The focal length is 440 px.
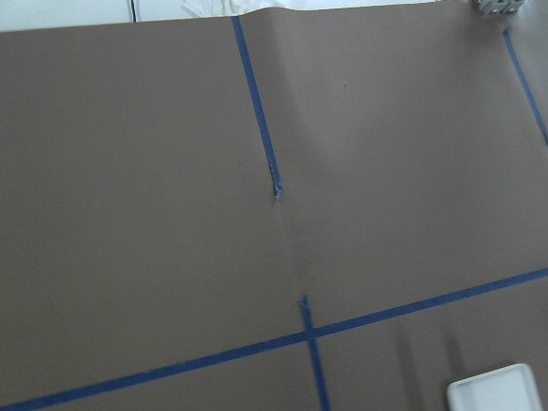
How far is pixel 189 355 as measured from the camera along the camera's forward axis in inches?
16.56

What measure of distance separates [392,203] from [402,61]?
0.198 m

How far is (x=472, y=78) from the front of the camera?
0.604 meters

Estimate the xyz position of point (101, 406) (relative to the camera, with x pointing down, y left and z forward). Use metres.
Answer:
(0.181, 0.155, 0.390)

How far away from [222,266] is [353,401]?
19.5 centimetres

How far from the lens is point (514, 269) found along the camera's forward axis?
1.797 ft

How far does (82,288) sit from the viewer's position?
409mm

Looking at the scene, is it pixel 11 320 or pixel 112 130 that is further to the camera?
pixel 112 130

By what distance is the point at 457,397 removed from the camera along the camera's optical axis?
0.485 metres

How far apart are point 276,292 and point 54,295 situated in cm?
21.2

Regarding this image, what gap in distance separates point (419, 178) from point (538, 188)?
0.183 meters

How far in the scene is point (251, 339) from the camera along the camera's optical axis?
44.0 centimetres

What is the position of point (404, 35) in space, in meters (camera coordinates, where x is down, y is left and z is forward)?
(-0.230, -0.176, 0.590)

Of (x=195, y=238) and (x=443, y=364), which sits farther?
(x=443, y=364)

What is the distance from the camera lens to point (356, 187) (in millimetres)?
514

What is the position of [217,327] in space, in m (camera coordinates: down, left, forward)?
(0.122, 0.056, 0.433)

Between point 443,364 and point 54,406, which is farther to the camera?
point 443,364

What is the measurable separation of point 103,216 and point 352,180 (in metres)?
0.277

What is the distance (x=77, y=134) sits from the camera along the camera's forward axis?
44.2 cm

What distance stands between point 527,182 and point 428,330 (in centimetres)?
25.7

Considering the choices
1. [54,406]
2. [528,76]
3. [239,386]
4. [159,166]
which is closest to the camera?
[54,406]

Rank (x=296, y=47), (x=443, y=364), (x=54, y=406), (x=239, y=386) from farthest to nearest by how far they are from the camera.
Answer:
(x=296, y=47) > (x=443, y=364) > (x=239, y=386) > (x=54, y=406)

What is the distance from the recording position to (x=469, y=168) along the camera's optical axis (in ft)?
1.858
